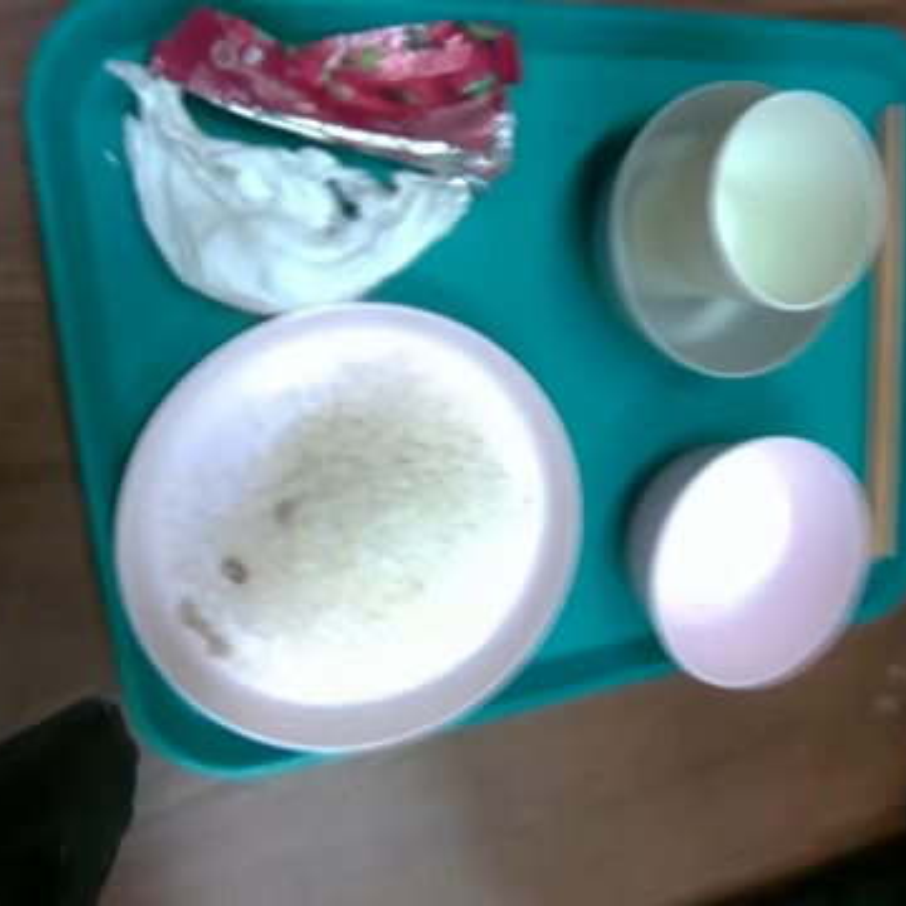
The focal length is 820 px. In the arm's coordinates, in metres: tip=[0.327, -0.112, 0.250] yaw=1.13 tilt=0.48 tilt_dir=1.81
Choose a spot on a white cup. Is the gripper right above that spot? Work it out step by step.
White cup: at (761, 210)
Going straight down, the gripper lands at: (288, 442)
Error right in the image ≈ 0.160 m
Error up in the image ≈ 0.089 m
Image right, in the arm's axes = (cos(yaw), sin(yaw)) = (cos(1.13), sin(1.13)) = (0.427, 0.904)
Image up, in the arm's axes = (-sin(yaw), cos(yaw)) = (-0.904, 0.427)
Move = error right × image right + error up × image up = 0.160 × (0.427, 0.904) + 0.089 × (-0.904, 0.427) = (-0.012, 0.183) m
Goal = tip + move = (0.327, -0.112) + (-0.012, 0.183) = (0.315, 0.071) m
Length of the move = √((-0.012)² + 0.183²) = 0.183 m
Lined up (within 0.02 m)? 0.183 ≥ 0.02, so no
